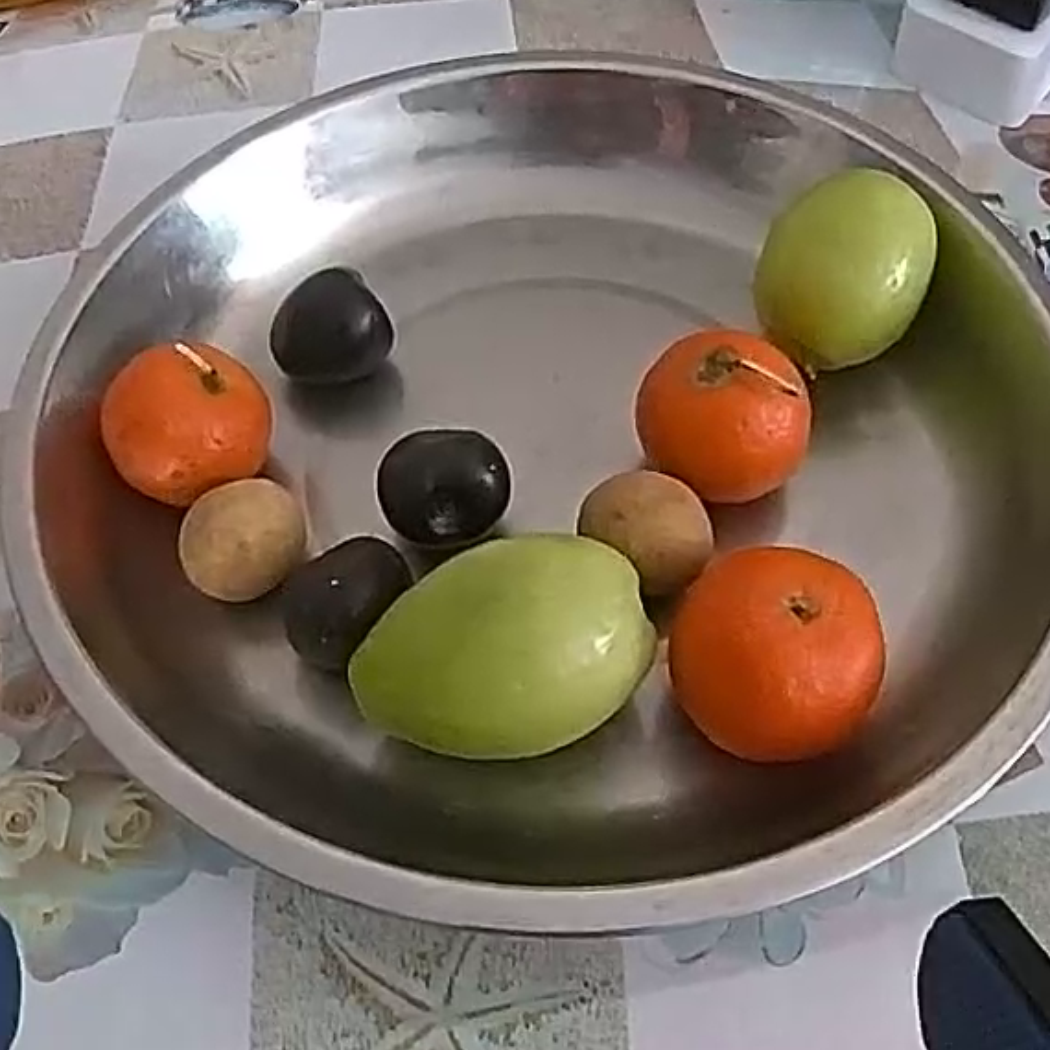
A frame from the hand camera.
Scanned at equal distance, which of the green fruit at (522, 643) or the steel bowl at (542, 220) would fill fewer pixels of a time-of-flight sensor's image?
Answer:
the green fruit
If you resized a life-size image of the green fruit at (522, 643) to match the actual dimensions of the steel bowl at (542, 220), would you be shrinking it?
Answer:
no
